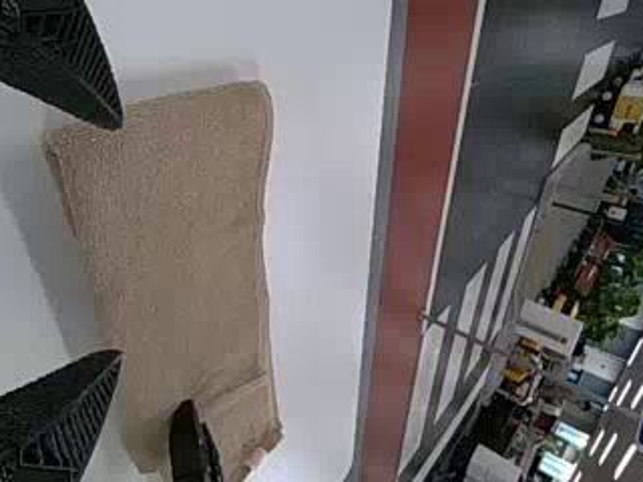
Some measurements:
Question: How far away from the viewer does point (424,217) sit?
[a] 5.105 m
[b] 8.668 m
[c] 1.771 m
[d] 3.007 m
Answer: d

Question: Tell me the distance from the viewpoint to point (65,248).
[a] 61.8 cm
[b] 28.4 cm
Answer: b

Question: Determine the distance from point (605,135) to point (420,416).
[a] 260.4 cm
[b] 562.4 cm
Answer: b

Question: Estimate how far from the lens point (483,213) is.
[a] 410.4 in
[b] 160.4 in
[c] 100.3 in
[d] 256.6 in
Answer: b

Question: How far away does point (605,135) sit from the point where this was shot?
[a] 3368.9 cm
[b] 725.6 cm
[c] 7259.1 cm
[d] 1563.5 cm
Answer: b

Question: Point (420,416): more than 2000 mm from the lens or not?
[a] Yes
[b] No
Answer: a

